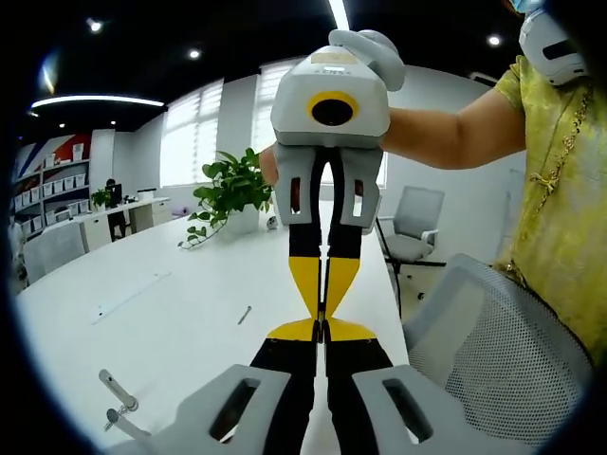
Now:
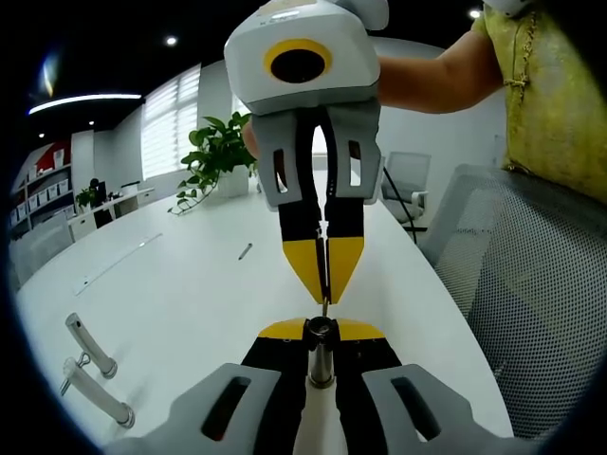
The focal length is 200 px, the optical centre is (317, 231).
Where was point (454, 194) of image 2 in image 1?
[445, 284]
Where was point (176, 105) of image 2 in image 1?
[198, 118]
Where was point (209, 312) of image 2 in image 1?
[211, 373]
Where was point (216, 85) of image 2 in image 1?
[237, 103]
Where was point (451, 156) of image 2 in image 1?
[466, 191]
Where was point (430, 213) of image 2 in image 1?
[439, 252]
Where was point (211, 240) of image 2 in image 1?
[215, 293]
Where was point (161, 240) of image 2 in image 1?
[171, 281]
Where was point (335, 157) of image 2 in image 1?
moved
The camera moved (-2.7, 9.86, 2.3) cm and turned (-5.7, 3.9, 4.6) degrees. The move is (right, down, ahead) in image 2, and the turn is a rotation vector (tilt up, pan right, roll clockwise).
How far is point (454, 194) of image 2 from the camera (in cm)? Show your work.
Same point in image 1: (445, 284)
Lens distortion: too large to triangulate
Estimated depth ≈ 25.6 cm
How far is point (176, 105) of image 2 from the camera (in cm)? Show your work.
Same point in image 1: (198, 118)
Lens distortion: too large to triangulate
Estimated depth ≈ 221.3 cm
